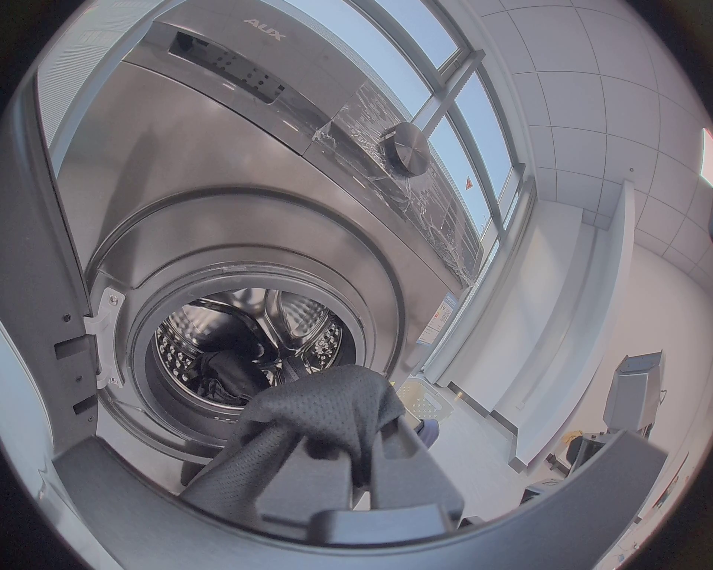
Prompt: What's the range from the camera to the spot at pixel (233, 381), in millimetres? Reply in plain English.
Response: Depth: 330 millimeters.

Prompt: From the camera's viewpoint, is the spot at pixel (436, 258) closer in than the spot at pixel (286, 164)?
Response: no

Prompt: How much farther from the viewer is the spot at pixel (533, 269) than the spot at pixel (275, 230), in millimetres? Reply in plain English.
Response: My estimate is 1590 millimeters.

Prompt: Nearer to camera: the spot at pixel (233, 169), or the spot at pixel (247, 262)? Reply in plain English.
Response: Pretty sure it's the spot at pixel (233, 169).

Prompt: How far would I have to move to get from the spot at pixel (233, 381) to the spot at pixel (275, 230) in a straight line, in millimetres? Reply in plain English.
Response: About 348 millimeters.

